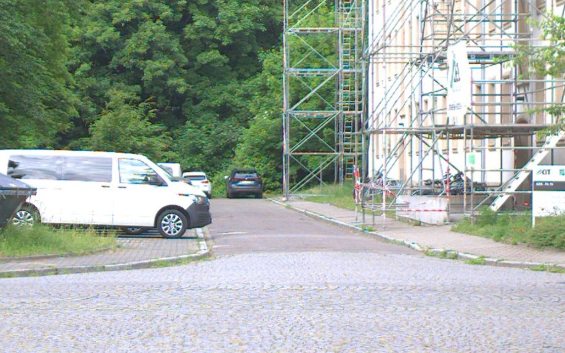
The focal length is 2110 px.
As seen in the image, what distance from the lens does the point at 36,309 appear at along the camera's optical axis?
859 inches

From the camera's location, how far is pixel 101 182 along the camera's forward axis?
48108 mm

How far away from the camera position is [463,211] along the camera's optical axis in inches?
2070

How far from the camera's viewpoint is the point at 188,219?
158 ft

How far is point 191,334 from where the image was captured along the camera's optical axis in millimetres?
18686

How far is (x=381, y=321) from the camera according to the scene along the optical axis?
2025 cm

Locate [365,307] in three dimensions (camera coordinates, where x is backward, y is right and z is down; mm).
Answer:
(-22429, 882, 1386)

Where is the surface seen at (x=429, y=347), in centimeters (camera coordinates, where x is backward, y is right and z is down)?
(-1758, 122, 141)

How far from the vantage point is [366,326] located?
1977 cm

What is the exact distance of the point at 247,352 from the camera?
17.1m

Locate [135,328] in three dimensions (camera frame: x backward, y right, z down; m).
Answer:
(-19.37, -1.35, 1.39)

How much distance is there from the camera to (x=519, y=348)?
17.6 meters
